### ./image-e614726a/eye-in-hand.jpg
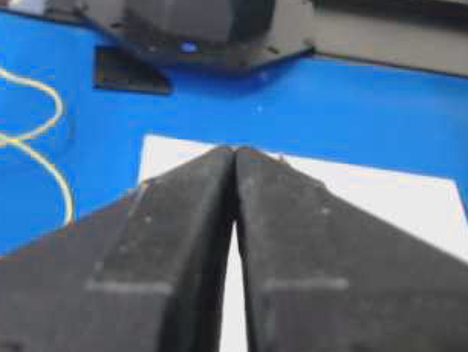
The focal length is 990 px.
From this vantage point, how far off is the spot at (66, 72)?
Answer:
Estimated at 76.7 centimeters.
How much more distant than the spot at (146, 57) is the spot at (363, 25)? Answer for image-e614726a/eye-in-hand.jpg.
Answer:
Approximately 17.7 centimeters.
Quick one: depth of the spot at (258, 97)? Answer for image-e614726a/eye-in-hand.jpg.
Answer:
Around 78.4 centimeters.
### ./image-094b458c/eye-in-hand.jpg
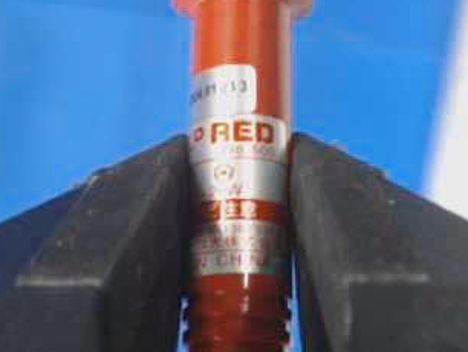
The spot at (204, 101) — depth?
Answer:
The depth is 15.3 centimeters.
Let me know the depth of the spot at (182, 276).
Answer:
15.0 centimeters, roughly.
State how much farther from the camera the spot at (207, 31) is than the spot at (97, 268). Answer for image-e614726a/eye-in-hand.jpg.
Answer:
Looks like 68.9 centimeters.
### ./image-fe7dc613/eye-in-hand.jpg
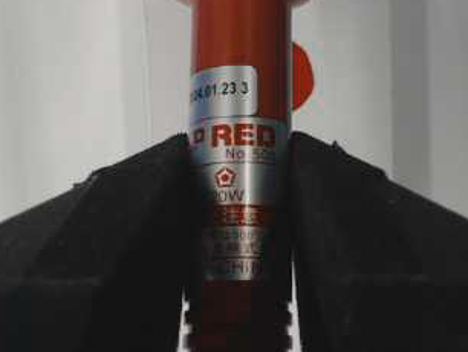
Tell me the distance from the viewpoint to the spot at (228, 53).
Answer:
Looks like 15.1 centimeters.
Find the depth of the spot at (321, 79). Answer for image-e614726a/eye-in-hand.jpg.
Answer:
83.0 centimeters from the camera.
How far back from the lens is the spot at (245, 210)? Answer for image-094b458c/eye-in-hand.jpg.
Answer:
The depth is 14.7 centimeters.
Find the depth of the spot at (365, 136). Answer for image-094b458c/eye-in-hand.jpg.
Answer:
Approximately 25.9 centimeters.
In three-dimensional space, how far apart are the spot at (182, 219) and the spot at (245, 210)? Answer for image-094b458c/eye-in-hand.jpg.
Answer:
I'd say 0.9 centimeters.
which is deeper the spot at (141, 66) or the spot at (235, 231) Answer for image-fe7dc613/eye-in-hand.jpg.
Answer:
The spot at (141, 66).
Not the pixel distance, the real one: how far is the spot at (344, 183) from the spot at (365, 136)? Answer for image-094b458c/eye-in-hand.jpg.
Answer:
14.1 centimeters
